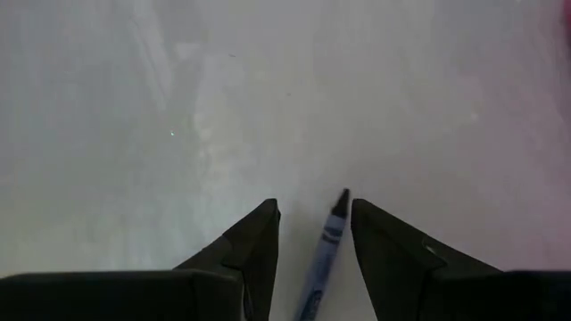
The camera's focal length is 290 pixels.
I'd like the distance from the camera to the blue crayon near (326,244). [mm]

132 mm.

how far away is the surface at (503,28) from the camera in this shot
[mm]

153 mm.

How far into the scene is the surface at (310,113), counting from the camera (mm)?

153 mm.

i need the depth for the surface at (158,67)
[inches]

6.9 in.

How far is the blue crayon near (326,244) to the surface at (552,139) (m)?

0.116 m.

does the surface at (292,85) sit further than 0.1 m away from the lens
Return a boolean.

True

